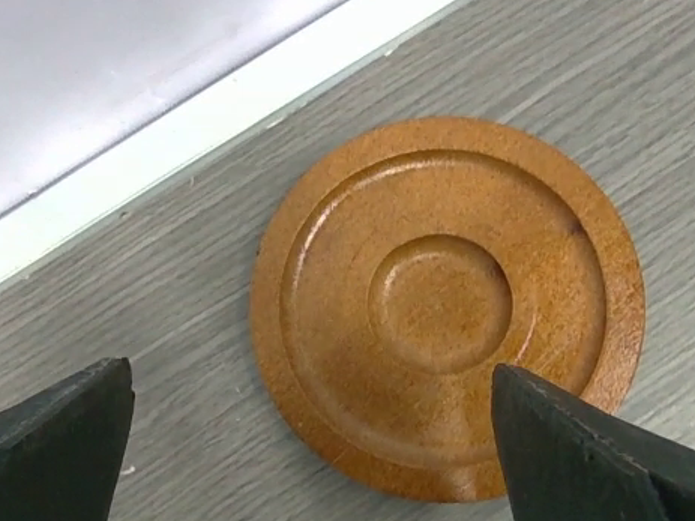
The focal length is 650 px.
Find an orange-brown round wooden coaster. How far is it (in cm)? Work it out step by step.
Pixel: (446, 265)
Edge pixels: (289, 421), (595, 186)
Size in pixels = sqrt((595 - 289)**2 + (421 - 186)**2) = 386 px
Actual size ~ 11.0 cm
Distance from the camera = focal length * actual size / size in pixels = 650 * 11.0 / 386 = 18.5 cm
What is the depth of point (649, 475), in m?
0.082
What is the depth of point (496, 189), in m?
0.189
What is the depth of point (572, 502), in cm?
10.3
